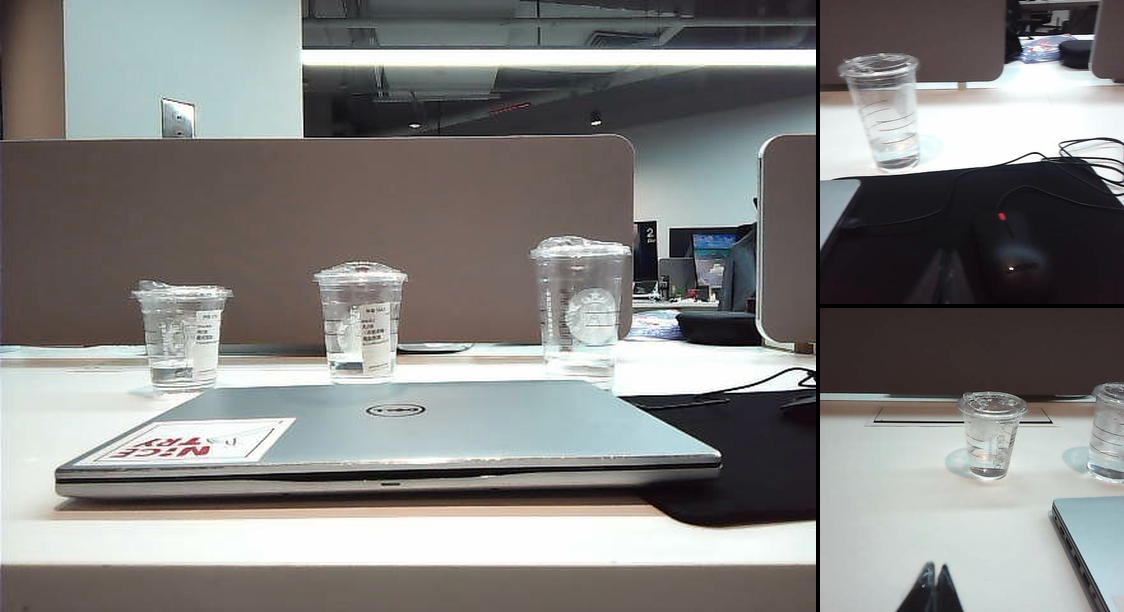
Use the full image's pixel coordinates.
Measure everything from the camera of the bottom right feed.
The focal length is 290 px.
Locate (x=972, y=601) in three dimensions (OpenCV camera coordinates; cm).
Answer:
(0.0, 12.5, 25.6)

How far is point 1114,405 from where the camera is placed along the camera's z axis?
14.64 inches

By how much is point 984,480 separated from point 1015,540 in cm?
12.3

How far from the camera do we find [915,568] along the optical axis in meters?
0.284

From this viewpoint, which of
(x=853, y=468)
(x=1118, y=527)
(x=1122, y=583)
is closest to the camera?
(x=1122, y=583)

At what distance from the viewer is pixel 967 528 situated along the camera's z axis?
0.334 m

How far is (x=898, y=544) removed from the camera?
12.23 inches

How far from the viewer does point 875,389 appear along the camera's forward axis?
2.306ft

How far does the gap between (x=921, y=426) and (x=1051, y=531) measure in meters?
0.358

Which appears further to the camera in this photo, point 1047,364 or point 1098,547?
point 1047,364

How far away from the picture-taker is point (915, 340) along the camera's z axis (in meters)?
0.639

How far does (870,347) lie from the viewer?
0.644 meters

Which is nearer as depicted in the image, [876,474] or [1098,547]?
[1098,547]

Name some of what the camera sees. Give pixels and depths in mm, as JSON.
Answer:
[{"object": "laptop", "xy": [1112, 548], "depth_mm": 282}]

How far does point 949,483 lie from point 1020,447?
0.167 metres

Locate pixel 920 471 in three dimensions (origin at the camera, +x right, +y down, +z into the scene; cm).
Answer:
(-8.0, 1.8, 44.1)

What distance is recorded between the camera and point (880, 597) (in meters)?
0.255

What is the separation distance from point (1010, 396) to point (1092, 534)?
20.6 centimetres
